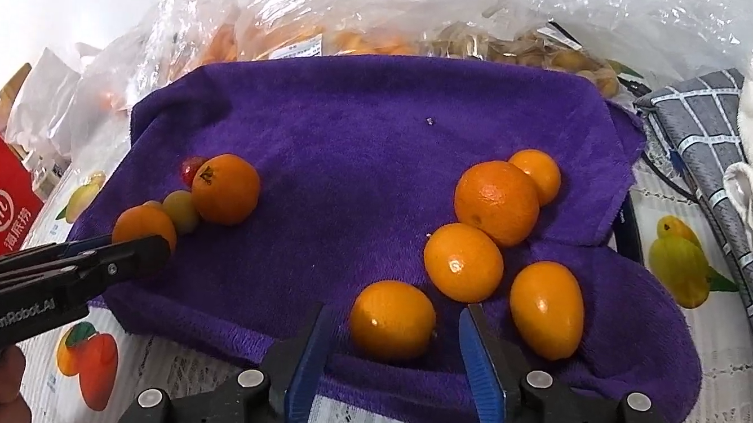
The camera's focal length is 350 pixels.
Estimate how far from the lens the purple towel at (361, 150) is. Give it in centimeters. 22.0
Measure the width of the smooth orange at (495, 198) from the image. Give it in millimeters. 40
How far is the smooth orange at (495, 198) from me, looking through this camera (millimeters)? 146
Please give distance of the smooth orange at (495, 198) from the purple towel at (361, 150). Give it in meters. 0.105
